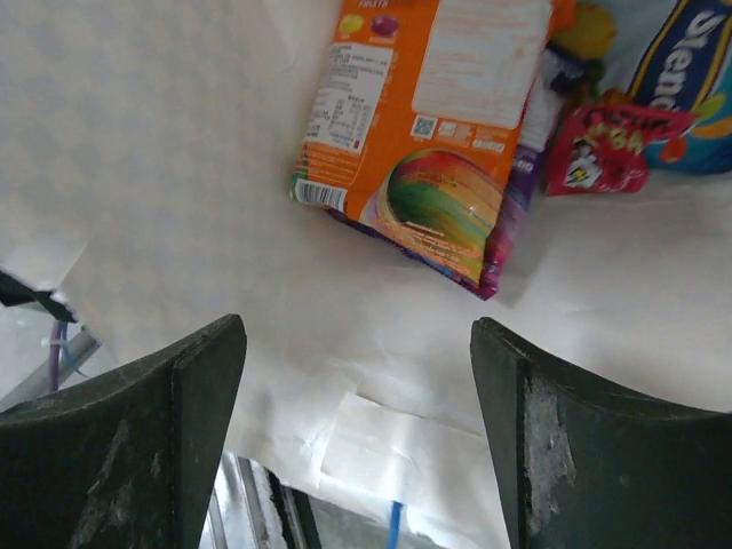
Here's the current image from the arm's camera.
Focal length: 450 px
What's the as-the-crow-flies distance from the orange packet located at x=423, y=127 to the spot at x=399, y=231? 55 mm.
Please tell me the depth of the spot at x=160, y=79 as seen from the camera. 189 mm.
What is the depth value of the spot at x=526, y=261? 272 mm.
